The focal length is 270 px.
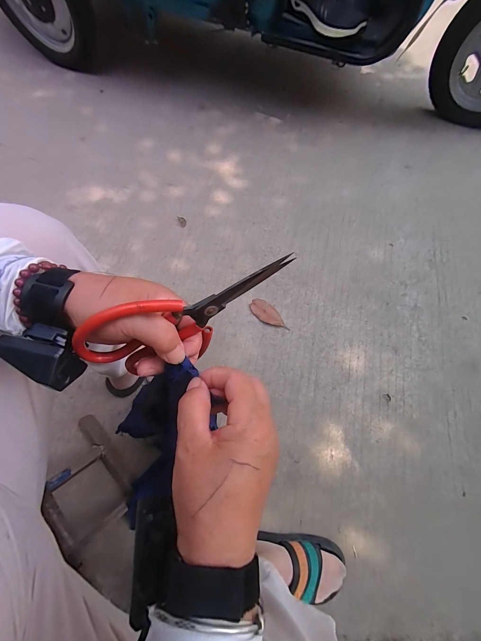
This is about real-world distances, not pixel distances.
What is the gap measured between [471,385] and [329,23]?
1.160 meters

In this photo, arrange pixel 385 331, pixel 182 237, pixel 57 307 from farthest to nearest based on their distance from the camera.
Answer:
pixel 182 237
pixel 385 331
pixel 57 307

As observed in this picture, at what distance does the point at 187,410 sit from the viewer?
0.197m

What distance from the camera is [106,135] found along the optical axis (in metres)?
1.024

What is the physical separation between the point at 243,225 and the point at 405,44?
968mm

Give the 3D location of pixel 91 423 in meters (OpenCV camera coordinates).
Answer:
(-0.375, 0.260, 0.669)

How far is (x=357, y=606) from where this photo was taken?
1.891 feet

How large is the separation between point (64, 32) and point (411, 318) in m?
1.717

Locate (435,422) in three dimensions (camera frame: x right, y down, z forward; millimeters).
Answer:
(517, 271, 707)

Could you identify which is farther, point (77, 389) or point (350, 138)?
point (350, 138)

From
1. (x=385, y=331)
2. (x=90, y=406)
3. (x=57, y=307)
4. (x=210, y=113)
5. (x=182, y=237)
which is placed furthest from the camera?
(x=210, y=113)

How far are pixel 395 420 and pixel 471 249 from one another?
0.664 metres

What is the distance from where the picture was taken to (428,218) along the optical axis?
3.125ft

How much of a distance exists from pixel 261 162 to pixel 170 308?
1013 mm

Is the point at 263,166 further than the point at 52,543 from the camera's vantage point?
Yes

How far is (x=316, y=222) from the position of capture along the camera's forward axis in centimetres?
92.2

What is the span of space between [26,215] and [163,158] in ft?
2.728

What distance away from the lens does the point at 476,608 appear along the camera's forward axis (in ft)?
1.893

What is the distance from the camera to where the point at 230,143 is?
1.051 m

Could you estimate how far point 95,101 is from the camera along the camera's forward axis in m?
1.155

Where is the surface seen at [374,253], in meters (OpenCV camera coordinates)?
(0.447, -0.225, 0.890)

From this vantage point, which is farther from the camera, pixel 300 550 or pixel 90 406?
pixel 90 406

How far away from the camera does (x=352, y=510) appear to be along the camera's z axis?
2.077 feet
